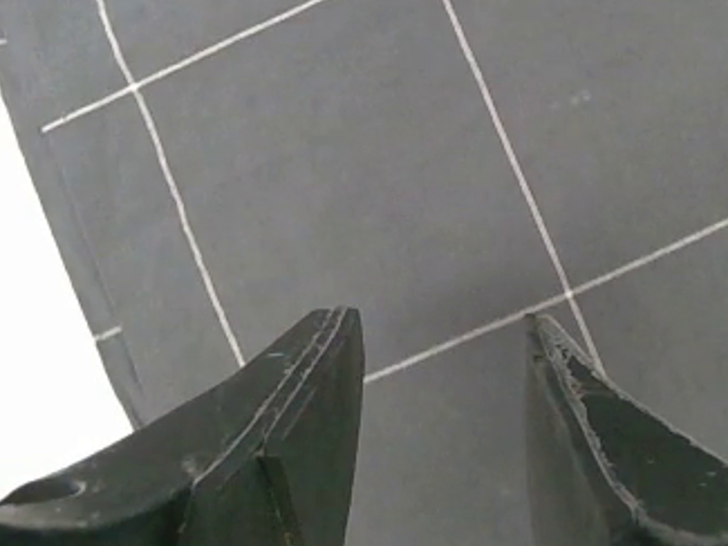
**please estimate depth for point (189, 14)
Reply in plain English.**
Roughly 9.4 inches from the viewpoint.

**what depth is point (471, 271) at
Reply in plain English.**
About 8.9 inches.

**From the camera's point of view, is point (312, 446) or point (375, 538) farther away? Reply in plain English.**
Point (375, 538) is the more distant one.

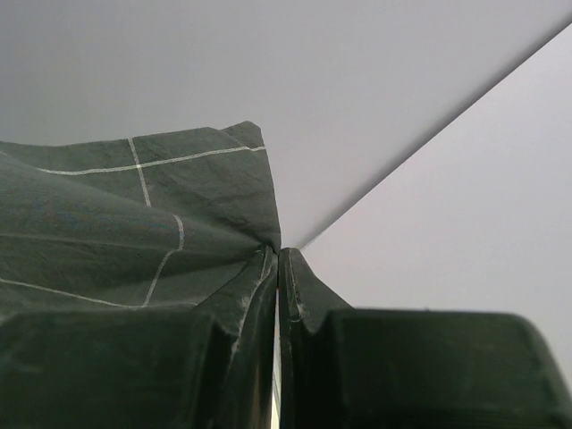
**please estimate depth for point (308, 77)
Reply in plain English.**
Roughly 12.7 inches from the viewpoint.

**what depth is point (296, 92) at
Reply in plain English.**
About 13.1 inches.

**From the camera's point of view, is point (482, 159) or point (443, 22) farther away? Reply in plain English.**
Point (482, 159) is the more distant one.

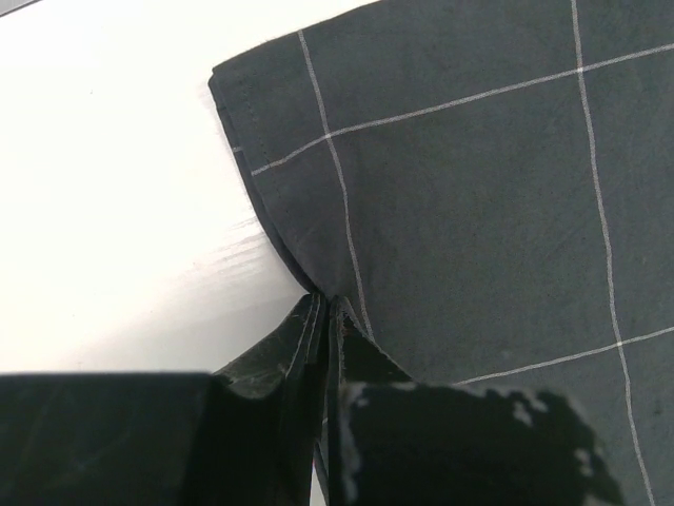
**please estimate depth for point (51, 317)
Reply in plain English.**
Roughly 5.8 inches from the viewpoint.

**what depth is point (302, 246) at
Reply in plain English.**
About 5.8 inches.

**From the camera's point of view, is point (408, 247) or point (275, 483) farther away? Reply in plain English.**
Point (408, 247) is the more distant one.

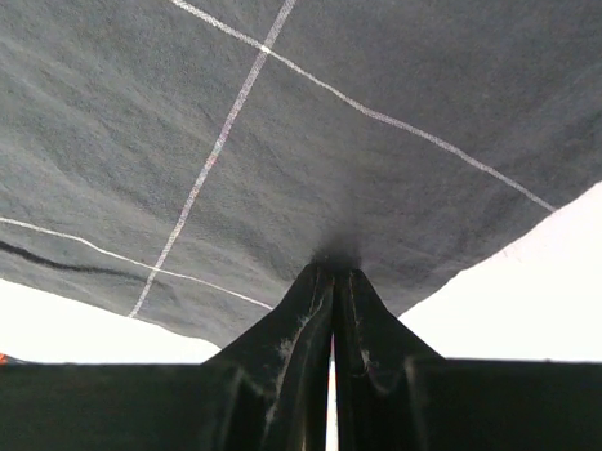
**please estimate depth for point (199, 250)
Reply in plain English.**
Roughly 6.1 inches from the viewpoint.

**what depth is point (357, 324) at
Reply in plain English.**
About 3.7 inches.

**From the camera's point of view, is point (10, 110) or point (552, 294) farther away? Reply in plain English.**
Point (552, 294) is the more distant one.

